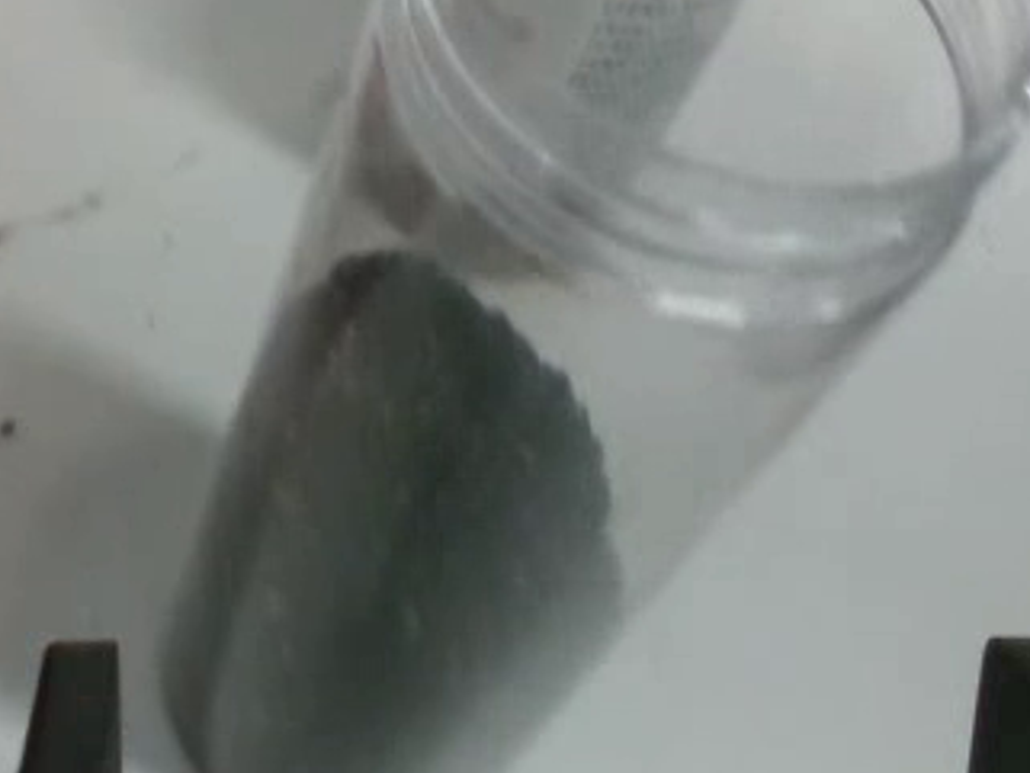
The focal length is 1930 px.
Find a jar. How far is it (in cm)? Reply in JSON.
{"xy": [598, 251], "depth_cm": 18.2}
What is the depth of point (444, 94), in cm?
18.1
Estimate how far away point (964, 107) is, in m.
0.183
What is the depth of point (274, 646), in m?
0.279
